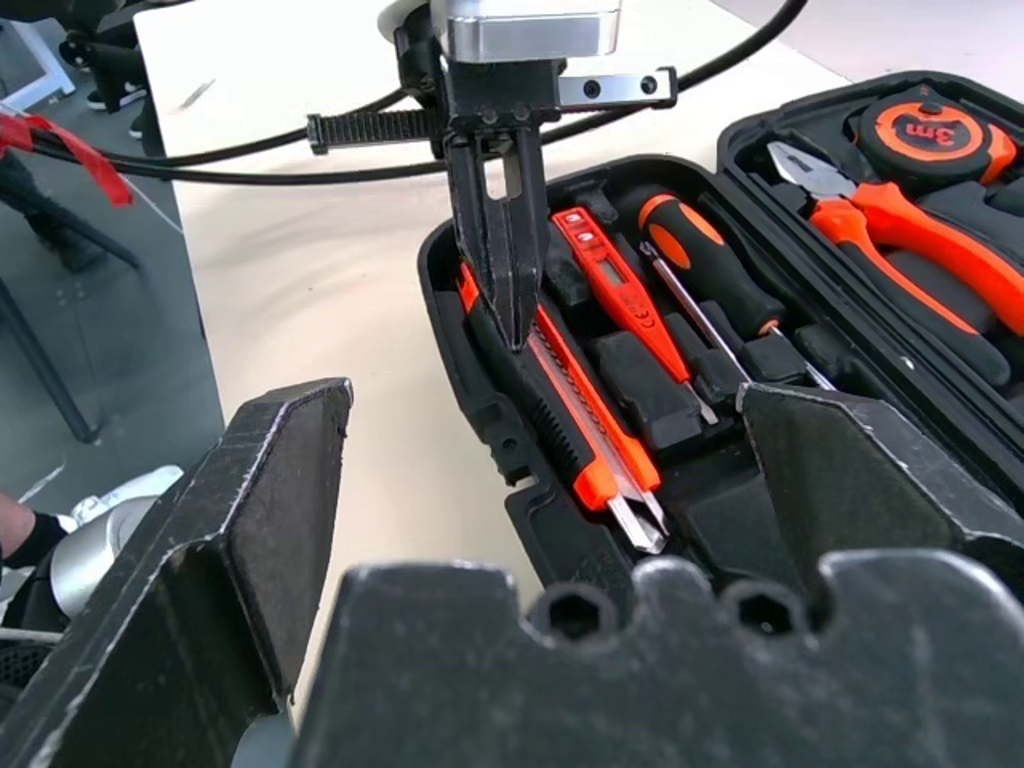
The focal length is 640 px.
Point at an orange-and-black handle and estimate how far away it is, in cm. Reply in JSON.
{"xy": [684, 236], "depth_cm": 26.7}
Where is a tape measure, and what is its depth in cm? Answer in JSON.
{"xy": [919, 136], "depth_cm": 28.5}
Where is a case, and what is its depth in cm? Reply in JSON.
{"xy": [840, 324], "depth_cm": 23.1}
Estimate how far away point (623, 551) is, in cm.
19.9
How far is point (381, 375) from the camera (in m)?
0.274
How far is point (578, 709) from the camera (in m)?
0.041
